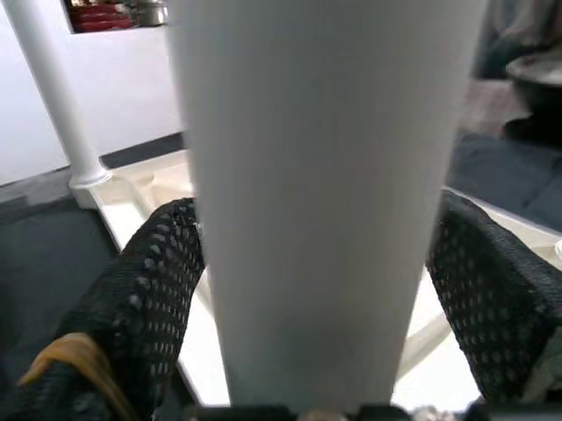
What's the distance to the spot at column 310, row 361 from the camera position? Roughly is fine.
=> Looks like 7 cm.
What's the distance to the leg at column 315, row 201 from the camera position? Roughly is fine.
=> Looks like 5 cm.
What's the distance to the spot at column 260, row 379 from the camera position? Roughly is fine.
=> Looks like 7 cm.
